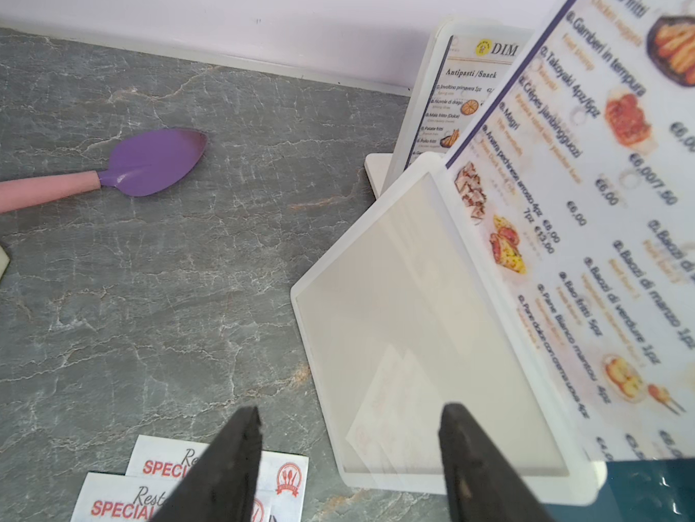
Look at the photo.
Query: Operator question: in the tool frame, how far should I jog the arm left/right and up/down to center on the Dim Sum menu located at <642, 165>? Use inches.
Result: right 4, up 2
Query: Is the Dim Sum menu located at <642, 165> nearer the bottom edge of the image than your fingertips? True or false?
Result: false
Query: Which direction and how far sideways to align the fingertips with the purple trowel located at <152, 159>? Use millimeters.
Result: left 207
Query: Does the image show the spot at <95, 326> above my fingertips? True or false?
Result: true
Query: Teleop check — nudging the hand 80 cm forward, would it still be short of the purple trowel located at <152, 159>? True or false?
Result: false
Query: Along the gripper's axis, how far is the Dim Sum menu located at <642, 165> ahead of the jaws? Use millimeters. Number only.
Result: 62
